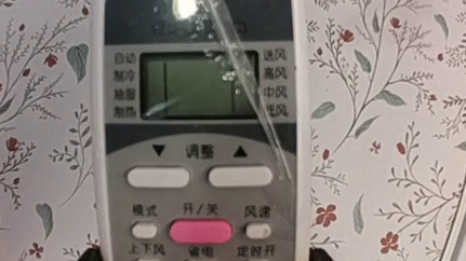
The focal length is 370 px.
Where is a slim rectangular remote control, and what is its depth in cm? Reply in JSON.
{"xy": [203, 215], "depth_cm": 8.2}
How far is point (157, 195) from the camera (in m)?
0.083
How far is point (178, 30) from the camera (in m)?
0.087
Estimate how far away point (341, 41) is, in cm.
30.5
